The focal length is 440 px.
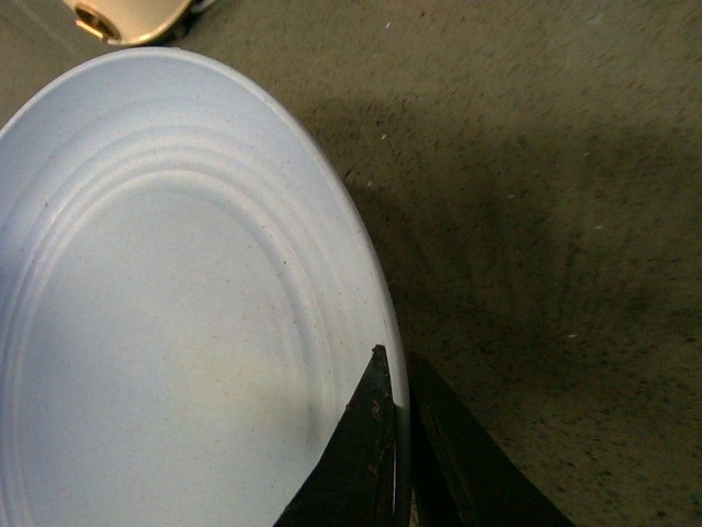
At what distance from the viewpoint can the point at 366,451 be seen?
7.0 cm

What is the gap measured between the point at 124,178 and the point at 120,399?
0.274 ft

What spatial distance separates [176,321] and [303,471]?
6.6 centimetres

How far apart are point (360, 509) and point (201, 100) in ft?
0.416

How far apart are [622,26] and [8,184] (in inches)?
12.42

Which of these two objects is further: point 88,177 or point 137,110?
point 88,177

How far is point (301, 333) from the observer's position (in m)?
0.127

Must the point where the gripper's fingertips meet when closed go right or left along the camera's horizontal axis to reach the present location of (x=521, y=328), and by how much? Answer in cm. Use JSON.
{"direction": "right", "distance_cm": 7.1}

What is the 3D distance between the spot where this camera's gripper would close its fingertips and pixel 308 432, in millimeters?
37

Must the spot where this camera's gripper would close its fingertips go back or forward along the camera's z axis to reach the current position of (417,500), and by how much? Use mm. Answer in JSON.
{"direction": "back", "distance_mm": 20}

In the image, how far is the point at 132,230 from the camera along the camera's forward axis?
16.6 centimetres

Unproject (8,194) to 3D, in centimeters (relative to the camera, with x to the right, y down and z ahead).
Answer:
(-14.5, -3.1, 18.2)

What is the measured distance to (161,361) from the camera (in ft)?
0.488

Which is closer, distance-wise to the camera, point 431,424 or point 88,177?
point 431,424

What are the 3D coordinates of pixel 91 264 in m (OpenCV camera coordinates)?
(-0.105, -0.002, 0.175)

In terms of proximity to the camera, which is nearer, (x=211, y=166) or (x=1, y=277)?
(x=211, y=166)

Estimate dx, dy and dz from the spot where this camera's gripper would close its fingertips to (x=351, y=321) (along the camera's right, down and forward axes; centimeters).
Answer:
(-0.8, -0.9, 1.5)

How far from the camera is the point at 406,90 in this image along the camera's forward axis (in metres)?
0.283

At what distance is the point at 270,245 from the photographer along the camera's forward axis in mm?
135

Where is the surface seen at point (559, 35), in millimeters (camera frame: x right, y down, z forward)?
(122, -136, 253)

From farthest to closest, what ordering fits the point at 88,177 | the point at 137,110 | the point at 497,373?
the point at 497,373, the point at 88,177, the point at 137,110

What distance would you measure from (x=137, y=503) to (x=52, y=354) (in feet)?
0.248

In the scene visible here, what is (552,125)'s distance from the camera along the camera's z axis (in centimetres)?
23.3

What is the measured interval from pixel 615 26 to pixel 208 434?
0.288m

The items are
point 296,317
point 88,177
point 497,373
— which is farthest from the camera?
point 497,373

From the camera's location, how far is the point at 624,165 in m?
0.210

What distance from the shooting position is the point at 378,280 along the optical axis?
0.283ft
